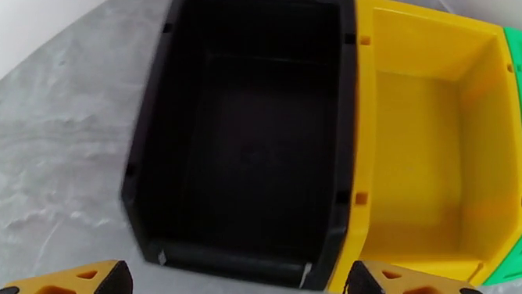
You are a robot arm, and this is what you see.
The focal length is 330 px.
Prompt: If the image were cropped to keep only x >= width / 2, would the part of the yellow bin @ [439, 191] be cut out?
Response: no

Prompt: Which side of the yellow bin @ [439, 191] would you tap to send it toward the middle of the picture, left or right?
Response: right

